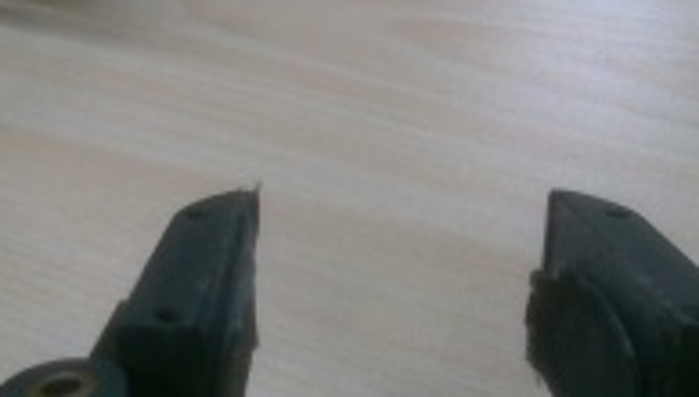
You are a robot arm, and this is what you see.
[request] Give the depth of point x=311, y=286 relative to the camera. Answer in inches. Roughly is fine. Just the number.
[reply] 7
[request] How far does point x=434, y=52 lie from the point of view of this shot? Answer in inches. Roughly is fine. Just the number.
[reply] 9
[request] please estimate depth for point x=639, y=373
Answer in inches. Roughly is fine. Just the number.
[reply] 3
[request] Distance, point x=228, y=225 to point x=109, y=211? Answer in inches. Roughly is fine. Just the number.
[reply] 5
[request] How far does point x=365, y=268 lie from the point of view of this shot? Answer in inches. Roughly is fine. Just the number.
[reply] 7
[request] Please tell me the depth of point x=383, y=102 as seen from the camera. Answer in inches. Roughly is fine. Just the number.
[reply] 9
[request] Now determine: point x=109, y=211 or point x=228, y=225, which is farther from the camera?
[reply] point x=109, y=211
